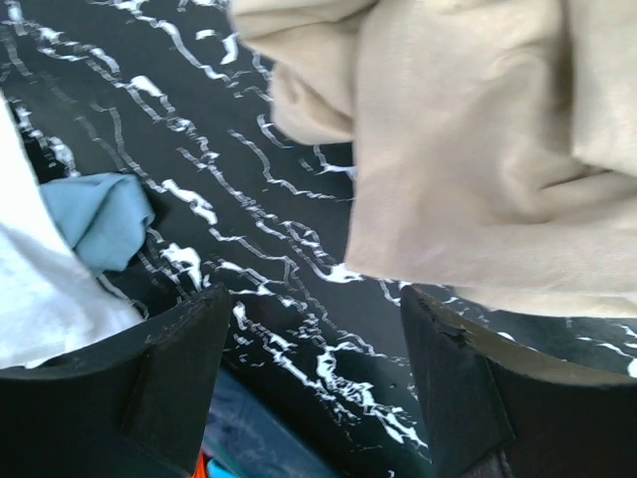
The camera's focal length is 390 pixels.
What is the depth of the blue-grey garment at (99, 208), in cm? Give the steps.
Real size ≈ 8.0 cm
Opposite edges: (84, 176), (125, 266)
Size in pixels = √((125 - 84)² + (266 - 176)²) = 99 px
Depth = focal length × real size / size in pixels = 390 × 8.0 / 99 = 31.5 cm
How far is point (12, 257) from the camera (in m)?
0.304
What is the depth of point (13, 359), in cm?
22.6
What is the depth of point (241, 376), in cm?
32.8
